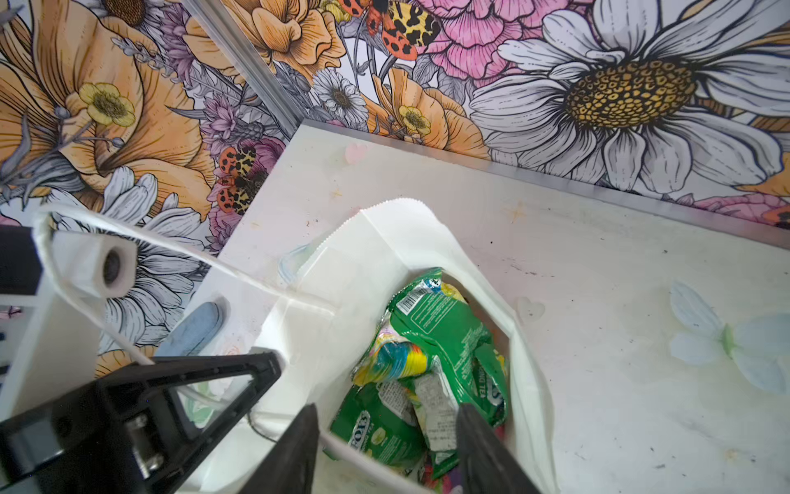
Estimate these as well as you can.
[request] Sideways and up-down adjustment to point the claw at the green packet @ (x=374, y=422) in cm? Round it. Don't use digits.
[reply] one centimetre to the left and seventeen centimetres down
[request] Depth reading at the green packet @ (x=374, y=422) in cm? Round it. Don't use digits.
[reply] twenty-eight centimetres
